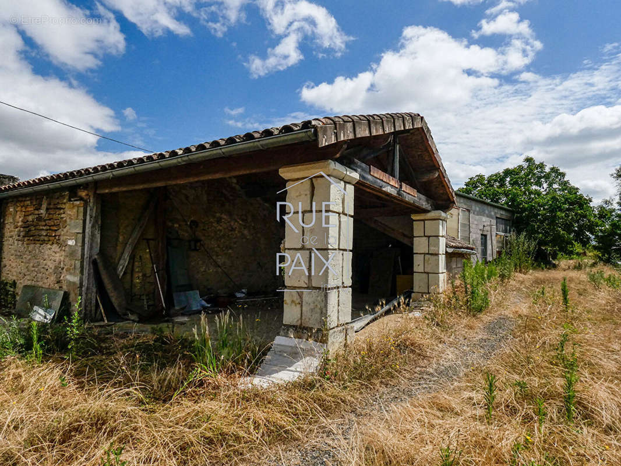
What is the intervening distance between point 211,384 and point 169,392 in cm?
34

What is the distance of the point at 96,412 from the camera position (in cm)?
237

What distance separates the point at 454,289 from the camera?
5887 millimetres

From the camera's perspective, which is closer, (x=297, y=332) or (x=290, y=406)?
(x=290, y=406)

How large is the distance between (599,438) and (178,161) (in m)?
4.34

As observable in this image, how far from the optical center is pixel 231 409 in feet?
8.19

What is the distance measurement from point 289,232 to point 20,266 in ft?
20.7

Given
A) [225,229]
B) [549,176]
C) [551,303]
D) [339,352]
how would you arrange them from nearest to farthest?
[339,352], [551,303], [225,229], [549,176]

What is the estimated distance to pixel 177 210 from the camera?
276 inches

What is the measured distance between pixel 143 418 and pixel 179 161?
2.65 metres

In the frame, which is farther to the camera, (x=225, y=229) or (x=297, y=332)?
(x=225, y=229)

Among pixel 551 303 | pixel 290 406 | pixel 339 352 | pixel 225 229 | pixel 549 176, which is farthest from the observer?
pixel 549 176

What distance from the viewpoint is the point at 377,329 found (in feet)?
14.6

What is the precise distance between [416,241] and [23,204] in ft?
26.3

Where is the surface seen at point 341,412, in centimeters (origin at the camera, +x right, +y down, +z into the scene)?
(24, 140, 263)

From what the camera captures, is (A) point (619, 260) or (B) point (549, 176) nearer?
(A) point (619, 260)

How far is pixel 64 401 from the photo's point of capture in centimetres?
261

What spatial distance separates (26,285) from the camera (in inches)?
256

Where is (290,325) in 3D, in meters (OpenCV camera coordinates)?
(-0.21, 1.01, 3.68)

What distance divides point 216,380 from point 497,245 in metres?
15.1

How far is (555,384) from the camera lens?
9.07 ft

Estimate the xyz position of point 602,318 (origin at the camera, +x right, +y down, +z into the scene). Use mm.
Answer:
(4256, 1243, 4918)

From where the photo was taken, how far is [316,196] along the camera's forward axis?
12.0ft
